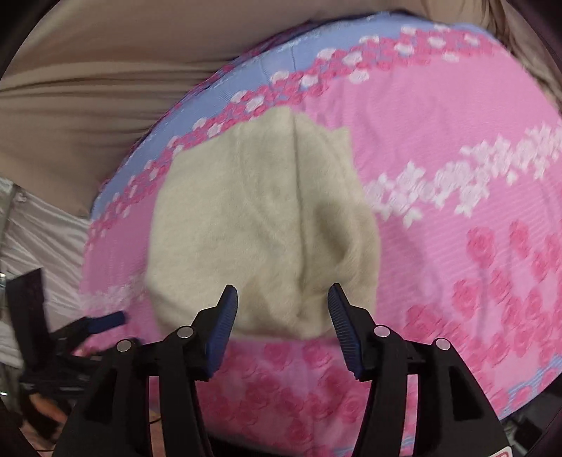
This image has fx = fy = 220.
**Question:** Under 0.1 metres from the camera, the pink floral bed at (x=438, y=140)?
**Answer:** No.

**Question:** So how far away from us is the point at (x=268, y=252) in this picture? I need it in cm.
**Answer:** 16.4 centimetres.

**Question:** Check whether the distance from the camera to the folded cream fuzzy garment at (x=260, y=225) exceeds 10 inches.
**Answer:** No.

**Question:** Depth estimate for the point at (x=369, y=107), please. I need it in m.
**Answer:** 0.223 metres.

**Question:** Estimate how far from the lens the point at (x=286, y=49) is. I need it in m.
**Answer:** 0.334 metres.

